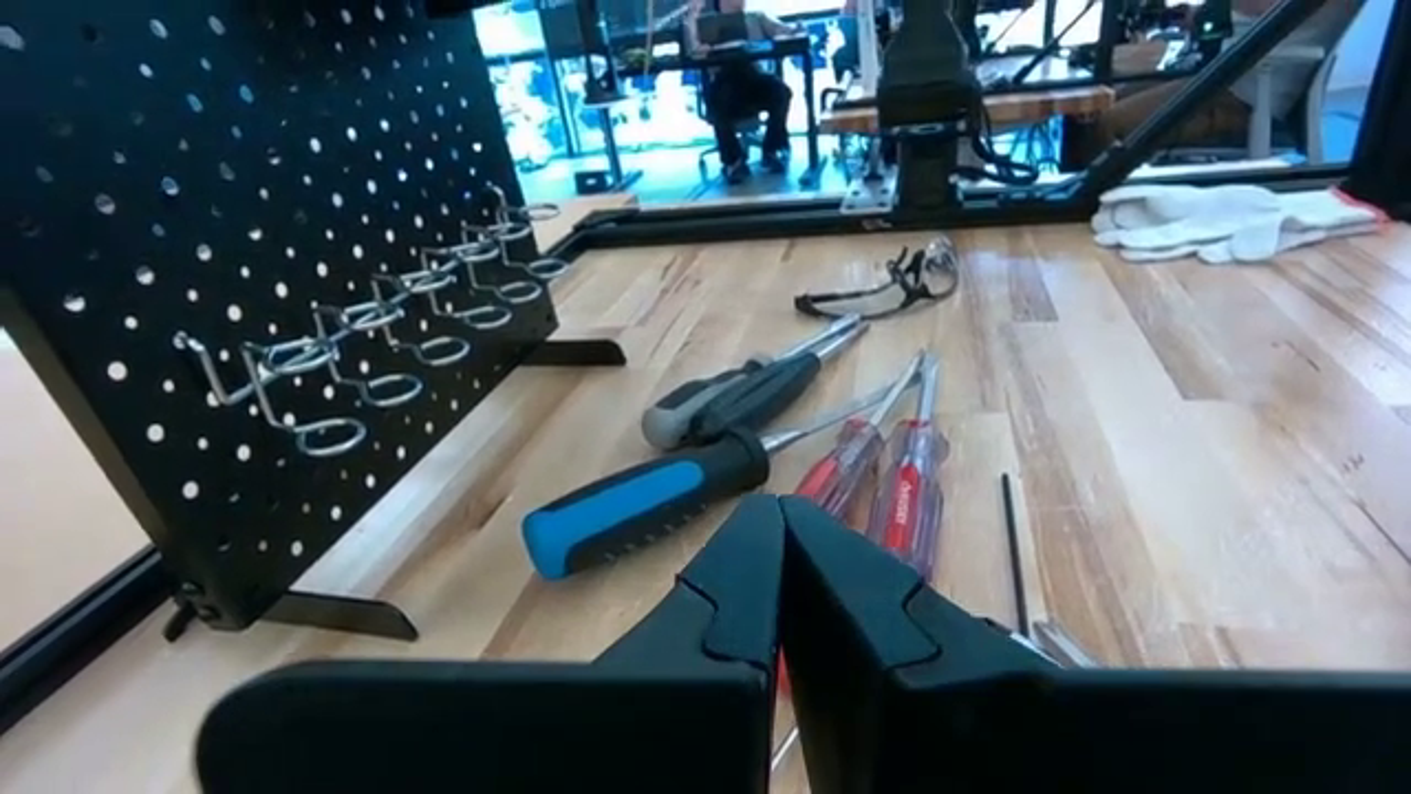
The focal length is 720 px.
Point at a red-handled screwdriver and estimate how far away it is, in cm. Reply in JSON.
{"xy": [905, 521], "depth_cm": 32.3}
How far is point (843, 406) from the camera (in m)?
0.442
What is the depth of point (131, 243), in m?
0.253
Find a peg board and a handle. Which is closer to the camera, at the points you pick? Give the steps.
Peg board: pixel (256, 142), depth ≈ 30.0 cm
Handle: pixel (633, 506), depth ≈ 33.2 cm
Depths: 30.0 < 33.2
Closer to the camera: peg board
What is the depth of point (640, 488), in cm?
33.7
